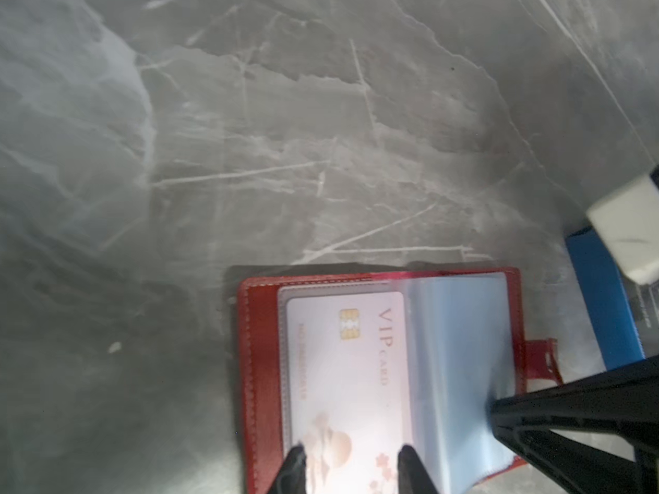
### How far is the red stitched leather-look card holder @ (260, 384) from where the picture was taken? A rough figure will do.
0.13 metres

### What distance is there between the blue tray @ (602, 298) and the spot at (260, 33)? A rough figure will do.
0.25 metres

### which is deeper the glossy whitish-pink chip card @ (344, 374) or the blue tray @ (602, 298)
the blue tray

### How far are the glossy whitish-pink chip card @ (344, 374) and the red stitched leather-look card holder @ (260, 384) from each other? A rough figure will do.
0.03 metres

### Find the distance between the spot at (372, 124) and the camera. A rough figure will do.
0.17 metres

### the depth at the spot at (30, 15)? A rough figure will do.
0.12 metres

